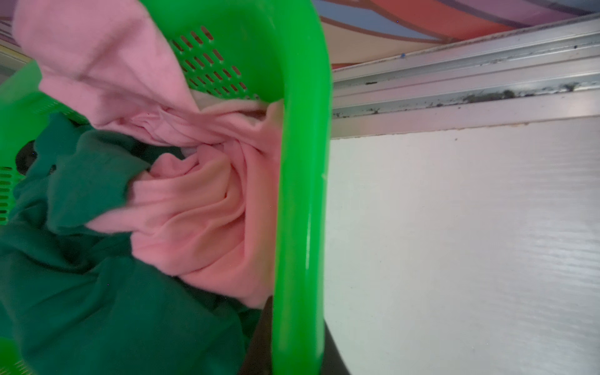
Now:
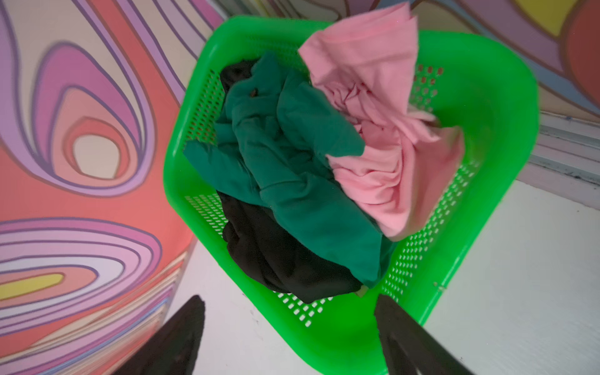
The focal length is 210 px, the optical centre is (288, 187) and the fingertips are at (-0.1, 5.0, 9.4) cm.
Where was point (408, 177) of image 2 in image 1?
[251, 195]
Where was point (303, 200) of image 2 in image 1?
[86, 318]
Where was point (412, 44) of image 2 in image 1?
[125, 4]
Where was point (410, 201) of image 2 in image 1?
[257, 232]
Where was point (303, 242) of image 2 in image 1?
out of view
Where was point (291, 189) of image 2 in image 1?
[58, 309]
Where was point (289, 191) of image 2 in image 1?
[54, 314]
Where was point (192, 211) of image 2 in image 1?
out of view
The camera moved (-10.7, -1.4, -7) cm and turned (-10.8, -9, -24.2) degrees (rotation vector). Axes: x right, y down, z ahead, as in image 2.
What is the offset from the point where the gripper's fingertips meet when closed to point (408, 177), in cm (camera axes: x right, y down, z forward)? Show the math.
Match in image 1: (251, 195)
Lens distortion: small
Corrected for the turn = (251, 195) rotated by (10.8, 9, 24.2) degrees = (291, 147)
Parallax in x = 291 - 408 = -117 px
Pixels from centre = 291 - 288 = 3 px
Depth = (focal length * move right - pixels from centre * move ahead) / parallax = (210 * (-10.7) - 3 * (-7)) / (-117) = (-2247 - (-21)) / (-117) = -2226 / (-117) = 19.0 cm
Right of the camera = (x - centre x) * depth / focal length = (408 - 288) * 19.0 / 210 = 10.9 cm
Down from the camera = (y - centre y) * depth / focal length = (177 - 187) * 19.0 / 210 = -0.9 cm
Offset = (right, down, depth) - fingertips = (10.9, -0.9, 19.0) - (-0.1, 5.0, 9.4) = (11.0, -5.9, 9.6) cm
Between the fingers? no
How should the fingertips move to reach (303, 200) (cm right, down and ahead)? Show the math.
Match in image 1: (86, 318)
Lens distortion: small
Corrected for the turn = (86, 318) rotated by (10.8, 9, 24.2) degrees = (128, 188)
Parallax in x = 128 - 303 = -175 px
Pixels from centre = 128 - 288 = -160 px
Depth = (focal length * move right - pixels from centre * move ahead) / parallax = (210 * (-10.7) - (-160) * (-7)) / (-175) = (-2247 - 1120) / (-175) = -3367 / (-175) = 19.2 cm
Right of the camera = (x - centre x) * depth / focal length = (303 - 288) * 19.2 / 210 = 1.4 cm
Down from the camera = (y - centre y) * depth / focal length = (200 - 187) * 19.2 / 210 = 1.2 cm
Offset = (right, down, depth) - fingertips = (1.4, 1.2, 19.2) - (-0.1, 5.0, 9.4) = (1.5, -3.8, 9.8) cm
Between the fingers? no
